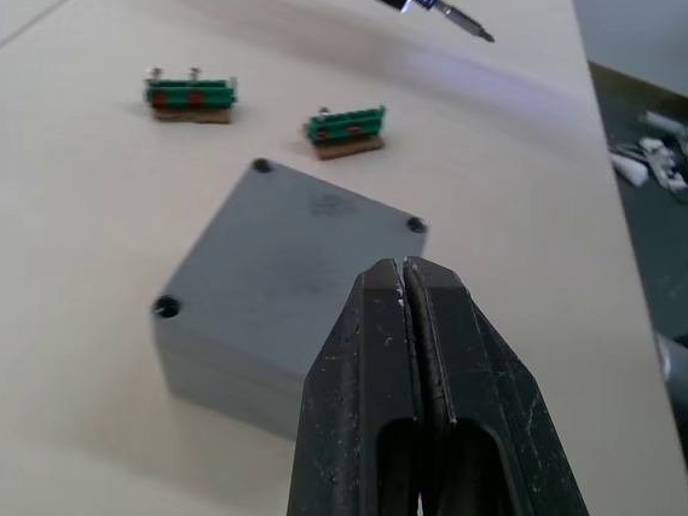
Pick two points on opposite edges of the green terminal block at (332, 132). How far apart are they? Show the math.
Actual span ≈ 4.5 cm
Endpoints: (305, 134), (380, 131)
Apparent span = √((380 − 305)² + (134 − 131)²) = 75 px
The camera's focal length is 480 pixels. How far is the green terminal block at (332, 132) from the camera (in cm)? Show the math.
Depth = focal length × actual span / apparent span = 480 × 4.5 / 75 = 28.8 cm
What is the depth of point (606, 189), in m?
0.303
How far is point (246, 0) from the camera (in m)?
0.342
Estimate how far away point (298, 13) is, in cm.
34.4
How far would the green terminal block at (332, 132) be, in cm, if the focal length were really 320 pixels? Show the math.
Depth = focal length × actual span / apparent span = 320 × 4.5 / 75 = 19.2 cm
